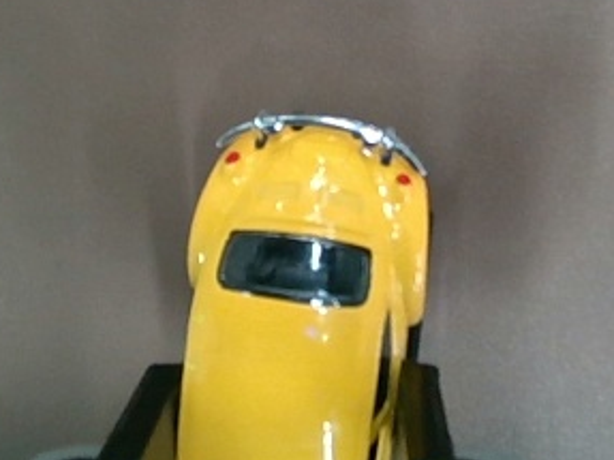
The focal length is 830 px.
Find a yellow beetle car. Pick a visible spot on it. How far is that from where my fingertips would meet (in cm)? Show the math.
Where the fingertips would meet: pixel (295, 413), depth ≈ 16.4 cm
Yellow beetle car: pixel (309, 247), depth ≈ 14.5 cm
Ahead = object depth - fingertip depth = 14.5 - 16.4 = -1.9 cm
Right of the fingertips ≈ 0.4 cm
Down from the fingertips ≈ -3.6 cm
Straight-line distance = sqrt(ahead^2 + right^2 + down^2) = sqrt((-1.9)^2 + 0.4^2 + (-3.6)^2) = 4.1 cm
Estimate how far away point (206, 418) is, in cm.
14.1
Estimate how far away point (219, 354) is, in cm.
14.3
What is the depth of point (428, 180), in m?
0.17
